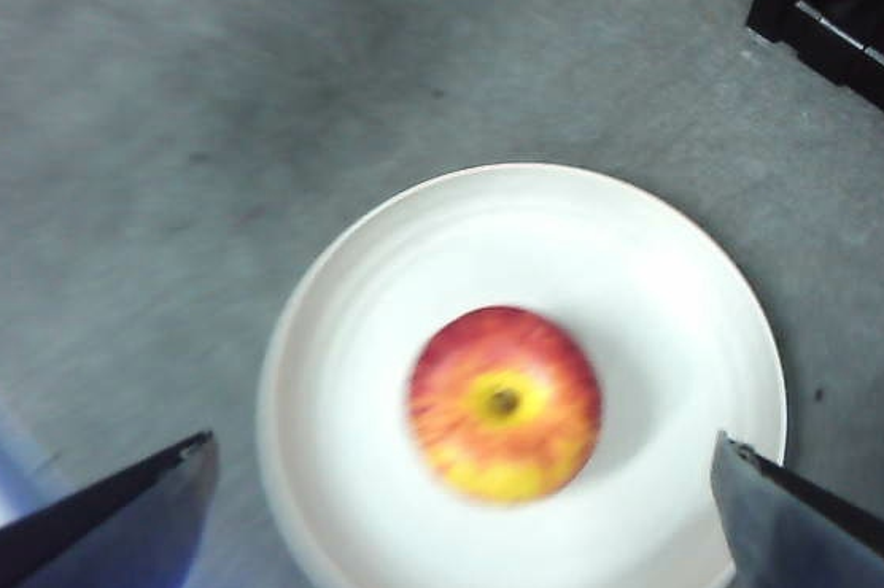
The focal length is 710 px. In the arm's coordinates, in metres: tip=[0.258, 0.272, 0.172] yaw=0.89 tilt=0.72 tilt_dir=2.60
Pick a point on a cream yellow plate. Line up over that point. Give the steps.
Cream yellow plate: pixel (660, 301)
Where the gripper would land: (518, 506)
Offset right in the image ≈ 0.056 m
Offset up in the image ≈ 0.084 m
Image right, in the arm's axes = (cos(yaw), sin(yaw)) = (cos(0.89), sin(0.89)) = (0.629, 0.777)
Image up, in the arm's axes = (-sin(yaw), cos(yaw)) = (-0.777, 0.629)
Move = offset right · image right + offset up · image up = 0.056 · (0.629, 0.777) + 0.084 · (-0.777, 0.629) = (-0.030, 0.096) m
Target = tip + move = (0.258, 0.272) + (-0.030, 0.096) = (0.228, 0.368) m
Distance to move = √((-0.030)² + 0.096²) = 0.101 m
Lined up to begin with (within 0.02 m)? 0.101 ≥ 0.02, so no
